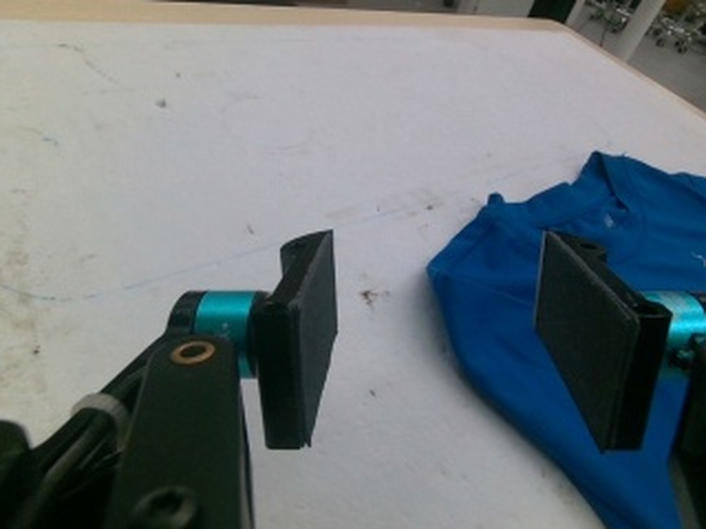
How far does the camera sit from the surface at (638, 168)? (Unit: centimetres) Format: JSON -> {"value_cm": 31.9}
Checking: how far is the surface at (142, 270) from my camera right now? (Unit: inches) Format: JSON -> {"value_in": 7.2}
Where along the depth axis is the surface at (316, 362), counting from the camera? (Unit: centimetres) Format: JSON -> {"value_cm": 9.2}
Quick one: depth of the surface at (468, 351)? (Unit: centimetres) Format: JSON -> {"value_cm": 17.8}
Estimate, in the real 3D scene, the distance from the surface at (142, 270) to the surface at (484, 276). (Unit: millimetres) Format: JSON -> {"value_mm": 143}
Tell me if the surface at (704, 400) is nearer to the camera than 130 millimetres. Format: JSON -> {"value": true}
